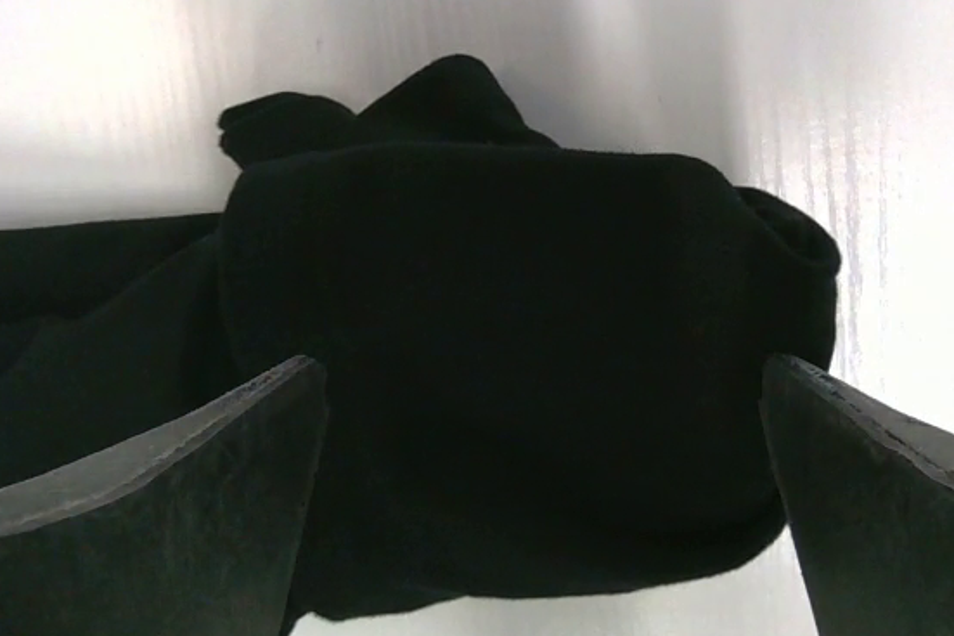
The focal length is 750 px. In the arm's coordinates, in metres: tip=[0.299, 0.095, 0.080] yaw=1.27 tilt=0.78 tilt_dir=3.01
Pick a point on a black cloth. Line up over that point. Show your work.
Black cloth: at (541, 295)
Spot straight below the gripper: (558, 353)
Offset right in the picture: about -0.004 m
Offset up in the picture: about 0.013 m
Picture right, in the arm's axes = (cos(yaw), sin(yaw)) = (cos(1.27), sin(1.27)) = (0.296, 0.955)
Picture up, in the arm's axes = (-sin(yaw), cos(yaw)) = (-0.955, 0.296)
Move = offset right * picture right + offset up * picture up = -0.004 * (0.296, 0.955) + 0.013 * (-0.955, 0.296) = (-0.014, 0.000) m
Goal = tip + move = (0.299, 0.095) + (-0.014, 0.000) = (0.285, 0.095) m
Length of the move = sqrt((-0.014)^2 + 0.000^2) = 0.014 m
Lined up to begin with (within 0.02 m)? 0.014 < 0.02, so yes
